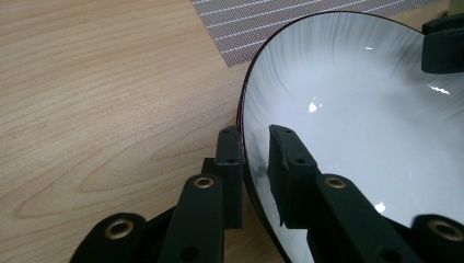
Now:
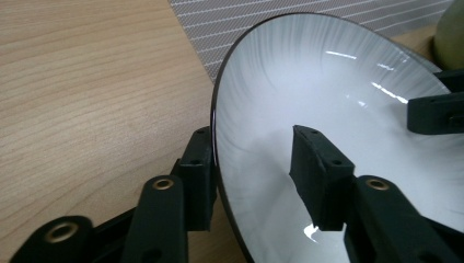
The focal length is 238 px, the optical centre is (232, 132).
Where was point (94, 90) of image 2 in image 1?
[109, 63]
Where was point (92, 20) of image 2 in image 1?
out of view
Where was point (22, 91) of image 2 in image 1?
[42, 64]
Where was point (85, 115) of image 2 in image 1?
[102, 87]
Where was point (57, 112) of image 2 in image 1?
[75, 83]
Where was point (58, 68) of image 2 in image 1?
[74, 42]
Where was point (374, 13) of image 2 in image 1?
out of view
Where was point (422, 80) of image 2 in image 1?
hidden
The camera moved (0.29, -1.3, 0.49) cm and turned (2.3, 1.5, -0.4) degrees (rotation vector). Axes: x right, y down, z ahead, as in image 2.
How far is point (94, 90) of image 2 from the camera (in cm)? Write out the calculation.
Match in image 1: (109, 63)
Lens distortion: small
Without the rotation = (109, 63) rotated by (-2.3, -1.5, 0.4) degrees = (103, 71)
Disparity in y = 71 − 90 = -19 px
Pixels from centre = 71 − 132 = -61 px
Depth = (focal length × move down − pixels from centre × move ahead) / disparity = (238 × (-1.3) − (-61) × 0.49) / (-19) = (-309.4 − (-29.89)) / (-19) = -279.51 / (-19) = 14.7 cm
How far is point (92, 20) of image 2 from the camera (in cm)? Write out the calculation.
Match in image 1: out of view, so can't triangulate
Depth by eye ≈ 16.9 cm
